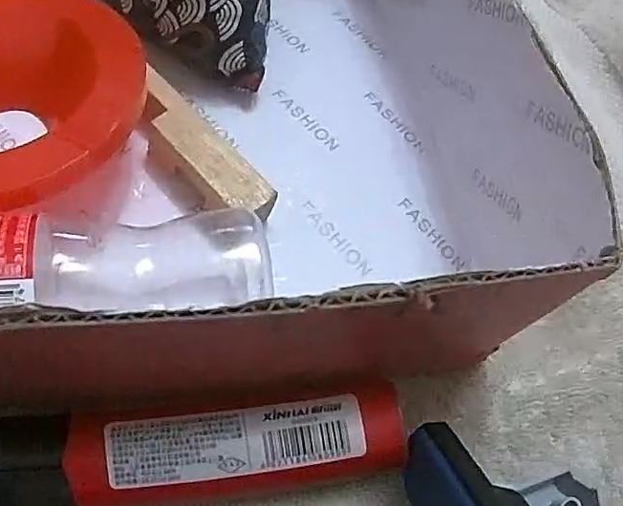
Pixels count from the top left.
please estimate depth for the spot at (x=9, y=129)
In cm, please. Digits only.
13.0
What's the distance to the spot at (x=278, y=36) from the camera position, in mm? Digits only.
167
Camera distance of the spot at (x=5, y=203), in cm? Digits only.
9.6
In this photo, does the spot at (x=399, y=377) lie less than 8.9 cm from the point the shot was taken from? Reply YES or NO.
NO
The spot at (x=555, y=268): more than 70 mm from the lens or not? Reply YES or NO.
YES
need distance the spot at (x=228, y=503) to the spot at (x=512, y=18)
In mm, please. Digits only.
122
